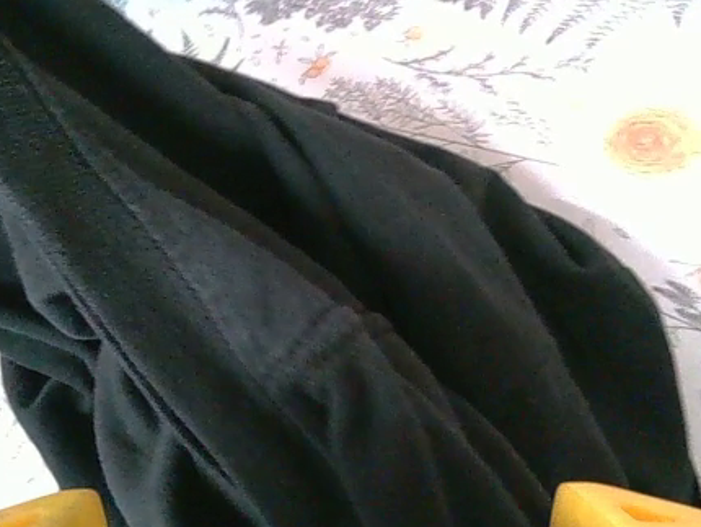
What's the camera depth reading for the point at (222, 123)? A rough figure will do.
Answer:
17 cm
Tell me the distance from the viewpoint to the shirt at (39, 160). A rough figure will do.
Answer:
12 cm
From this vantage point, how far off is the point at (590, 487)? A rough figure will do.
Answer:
9 cm
